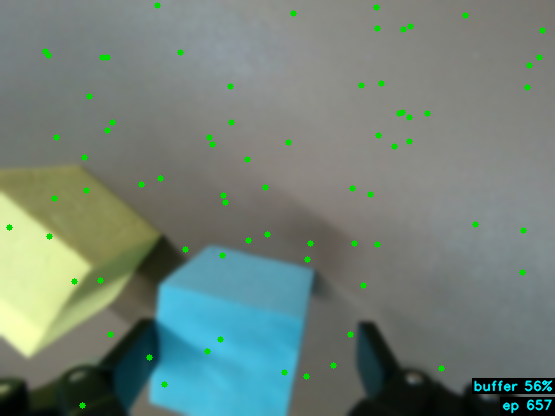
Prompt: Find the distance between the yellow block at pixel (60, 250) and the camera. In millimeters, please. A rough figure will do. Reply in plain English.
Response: Somewhere near 139 mm.

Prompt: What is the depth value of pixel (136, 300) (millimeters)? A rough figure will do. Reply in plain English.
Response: It's roughly 208 mm from the lens.

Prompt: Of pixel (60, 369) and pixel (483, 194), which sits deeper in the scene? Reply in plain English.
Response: Pixel (60, 369) is the farther one.

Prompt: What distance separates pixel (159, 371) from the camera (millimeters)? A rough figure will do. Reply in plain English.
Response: Roughly 144 mm.

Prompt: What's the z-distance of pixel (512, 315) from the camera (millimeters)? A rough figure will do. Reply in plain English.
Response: It's roughly 176 mm from the lens.

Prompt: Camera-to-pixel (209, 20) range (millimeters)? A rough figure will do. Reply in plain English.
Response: It's roughly 171 mm from the lens.

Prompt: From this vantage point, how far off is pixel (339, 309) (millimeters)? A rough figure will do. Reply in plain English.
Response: Its depth is about 189 mm.

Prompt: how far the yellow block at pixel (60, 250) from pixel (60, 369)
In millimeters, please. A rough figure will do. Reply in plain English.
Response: Straight line: 140 mm.

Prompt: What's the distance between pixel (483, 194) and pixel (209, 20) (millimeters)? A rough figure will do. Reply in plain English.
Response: approx 164 mm

